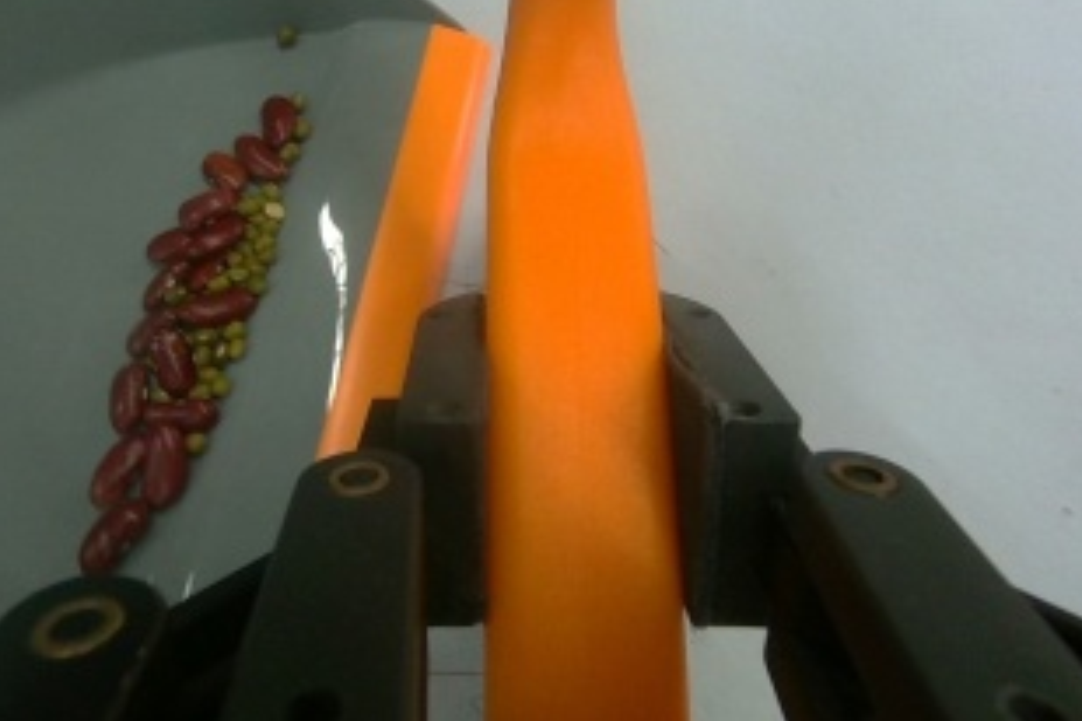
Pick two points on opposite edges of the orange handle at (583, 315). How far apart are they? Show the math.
Actual span ≈ 2.0 cm
Edge pixels: (491, 315), (660, 315)
Span in pixels = 660 - 491 = 169 px
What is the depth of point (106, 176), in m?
0.19
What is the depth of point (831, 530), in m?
0.06
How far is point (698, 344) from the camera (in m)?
0.09
